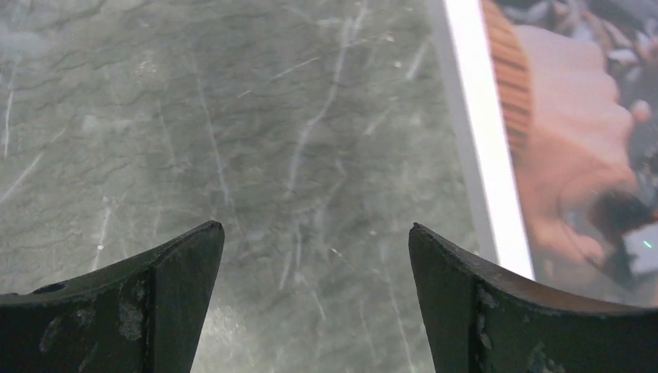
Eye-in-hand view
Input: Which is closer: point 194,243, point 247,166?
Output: Point 194,243.
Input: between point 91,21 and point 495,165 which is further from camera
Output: Point 495,165.
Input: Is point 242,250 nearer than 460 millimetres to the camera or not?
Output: Yes.
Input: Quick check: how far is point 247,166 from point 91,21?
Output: 105 millimetres.
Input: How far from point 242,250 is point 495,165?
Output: 167 millimetres.
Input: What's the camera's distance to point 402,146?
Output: 210 millimetres.
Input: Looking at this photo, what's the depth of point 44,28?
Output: 162 millimetres.
